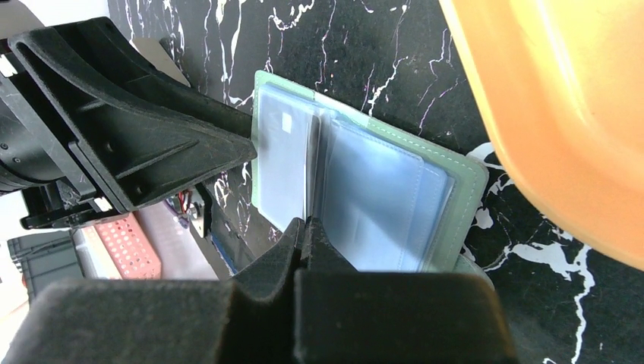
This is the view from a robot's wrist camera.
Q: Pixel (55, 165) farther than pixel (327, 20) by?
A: around 34 mm
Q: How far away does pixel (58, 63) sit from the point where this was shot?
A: around 156 mm
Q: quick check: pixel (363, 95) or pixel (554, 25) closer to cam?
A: pixel (554, 25)
